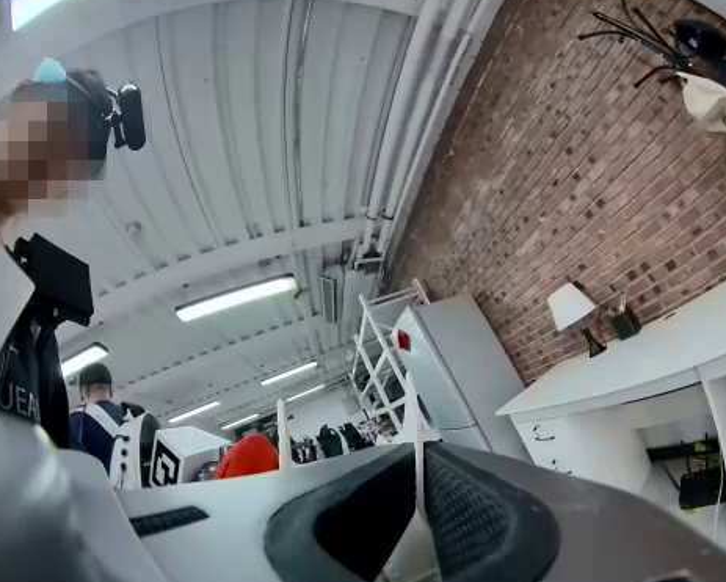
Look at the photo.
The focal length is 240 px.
Query: Range to point x=297, y=389 in cm?
Result: 502 cm
Query: Of the two, point x=344, y=200 and point x=439, y=317, which one is farther back?
Result: point x=344, y=200
Query: Measure how far point x=344, y=200 and point x=439, y=317 are from each other. I need it in cm.
Result: 157 cm
Query: In terms of distance from the camera, does point x=541, y=341 exceed point x=391, y=118? (yes/no)
Result: no
Query: Estimate how far from the lens point x=414, y=312 is. I need it in cm.
Result: 148 cm
Query: What's the depth to point x=573, y=203 in cm?
Result: 86 cm
